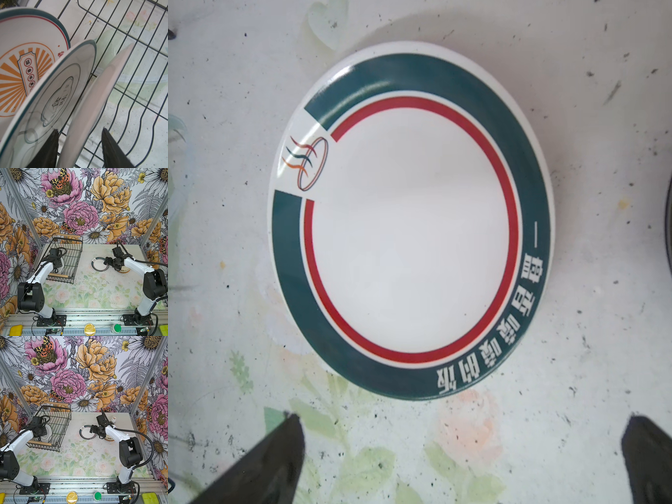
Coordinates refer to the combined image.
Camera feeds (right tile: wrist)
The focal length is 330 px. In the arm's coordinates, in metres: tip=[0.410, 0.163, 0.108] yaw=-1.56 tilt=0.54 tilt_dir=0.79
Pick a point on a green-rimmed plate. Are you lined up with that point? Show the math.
Green-rimmed plate: at (411, 232)
Going straight down, the gripper lands at: (516, 347)
Offset right in the image ≈ -0.063 m
Offset up in the image ≈ 0.050 m
Image right, in the arm's axes = (cos(yaw), sin(yaw)) = (cos(-1.56), sin(-1.56)) = (0.011, -1.000)
Image up, in the arm's axes = (-sin(yaw), cos(yaw)) = (1.000, 0.011)
Move = offset right × image right + offset up × image up = -0.063 × (0.011, -1.000) + 0.050 × (1.000, 0.011) = (0.049, 0.064) m
New position = tip + move = (0.410, 0.163) + (0.049, 0.064) = (0.459, 0.227) m
Distance to move = √(0.049² + 0.064²) = 0.081 m
Lined up (within 0.02 m)? 0.081 ≥ 0.02, so no
